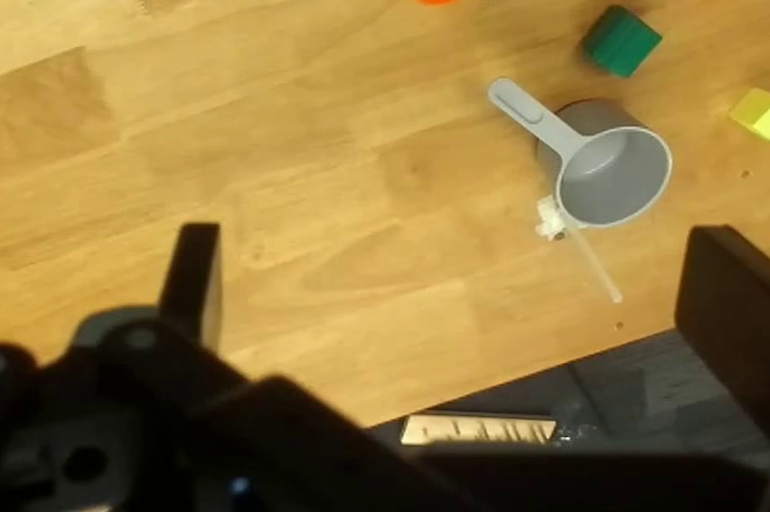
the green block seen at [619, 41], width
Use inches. About 1.6in
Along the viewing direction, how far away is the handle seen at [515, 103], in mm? About 578mm
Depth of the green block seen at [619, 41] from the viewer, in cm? About 58.8cm
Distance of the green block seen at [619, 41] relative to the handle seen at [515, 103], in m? About 0.086m
